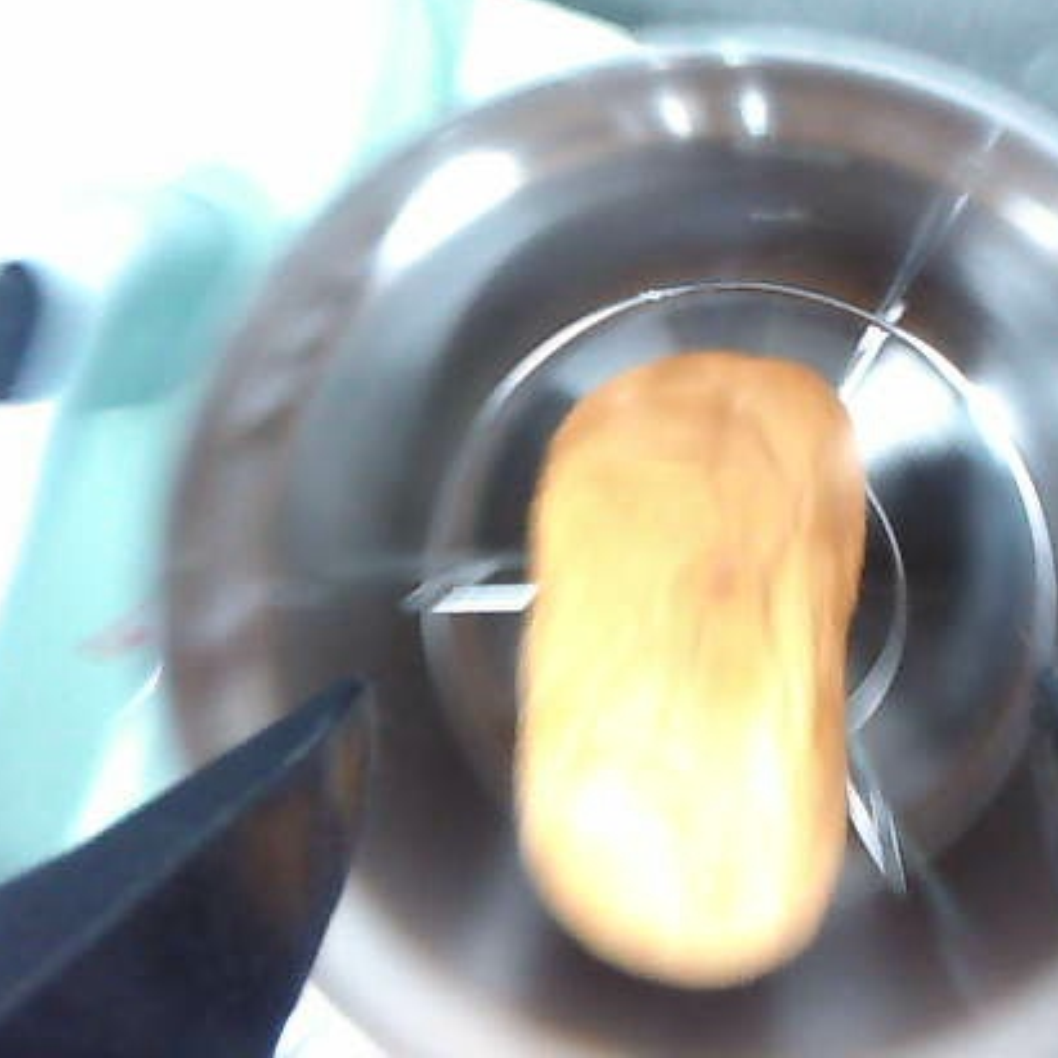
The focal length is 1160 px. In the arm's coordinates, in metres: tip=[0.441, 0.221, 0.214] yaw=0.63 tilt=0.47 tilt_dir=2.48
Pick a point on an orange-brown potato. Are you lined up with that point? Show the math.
Orange-brown potato: pixel (688, 660)
Going straight down, the gripper lands at: (742, 672)
Gap right in the image ≈ -0.007 m
Gap up in the image ≈ 0.002 m
Image right, in the arm's axes = (cos(yaw), sin(yaw)) = (cos(0.63), sin(0.63)) = (0.808, 0.589)
Image up, in the arm's axes = (-sin(yaw), cos(yaw)) = (-0.589, 0.808)
Move = gap right · image right + gap up · image up = -0.007 · (0.808, 0.589) + 0.002 · (-0.589, 0.808) = (-0.007, -0.003) m
Goal = tip + move = (0.441, 0.221) + (-0.007, -0.003) = (0.434, 0.218) m
Length of the move = √((-0.007)² + (-0.003)²) = 0.008 m
Lined up (within 0.02 m)? 0.008 < 0.02, so yes
